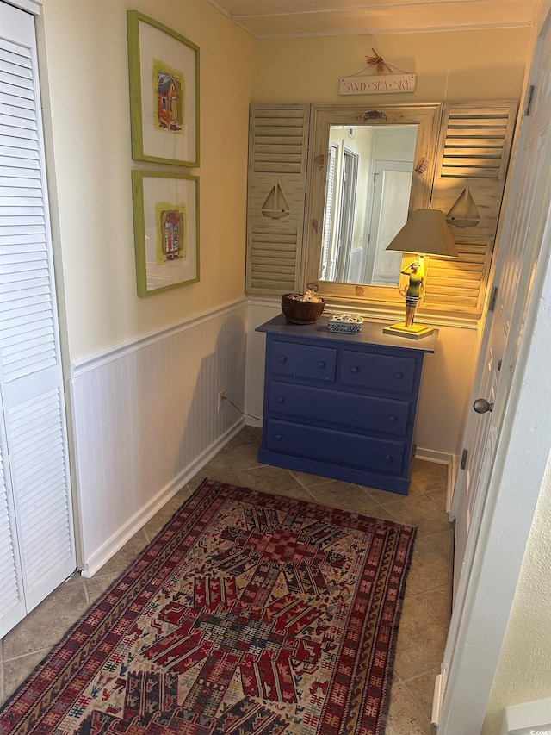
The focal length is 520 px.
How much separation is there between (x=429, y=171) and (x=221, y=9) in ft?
4.22

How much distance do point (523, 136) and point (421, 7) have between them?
836 millimetres

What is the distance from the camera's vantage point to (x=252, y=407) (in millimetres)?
3455

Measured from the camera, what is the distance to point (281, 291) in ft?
10.4

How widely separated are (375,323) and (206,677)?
201cm

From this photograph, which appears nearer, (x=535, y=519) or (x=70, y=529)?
(x=535, y=519)

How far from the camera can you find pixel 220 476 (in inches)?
111

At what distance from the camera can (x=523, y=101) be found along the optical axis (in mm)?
2324

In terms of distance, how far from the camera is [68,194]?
170cm

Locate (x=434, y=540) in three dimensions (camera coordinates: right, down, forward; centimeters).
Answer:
(72, 78, 235)

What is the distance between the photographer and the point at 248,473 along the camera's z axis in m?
2.86

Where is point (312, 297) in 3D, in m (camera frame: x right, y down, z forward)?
(0.20, -0.39, 2.87)

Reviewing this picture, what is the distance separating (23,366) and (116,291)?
504mm

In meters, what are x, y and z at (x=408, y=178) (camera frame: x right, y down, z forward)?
(0.71, -1.01, 2.77)

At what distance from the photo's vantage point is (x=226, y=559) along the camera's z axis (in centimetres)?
217

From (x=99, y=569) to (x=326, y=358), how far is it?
1426 mm

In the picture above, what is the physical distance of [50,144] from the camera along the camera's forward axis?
63.4 inches

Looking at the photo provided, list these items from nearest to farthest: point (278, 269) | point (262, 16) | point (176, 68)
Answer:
point (176, 68) → point (262, 16) → point (278, 269)

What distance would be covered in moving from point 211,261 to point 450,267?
129cm

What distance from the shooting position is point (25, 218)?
1.57 m

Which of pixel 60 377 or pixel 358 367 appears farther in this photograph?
pixel 358 367

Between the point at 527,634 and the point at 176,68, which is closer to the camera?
the point at 527,634

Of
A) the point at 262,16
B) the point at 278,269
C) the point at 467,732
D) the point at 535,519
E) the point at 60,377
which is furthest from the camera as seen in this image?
the point at 278,269
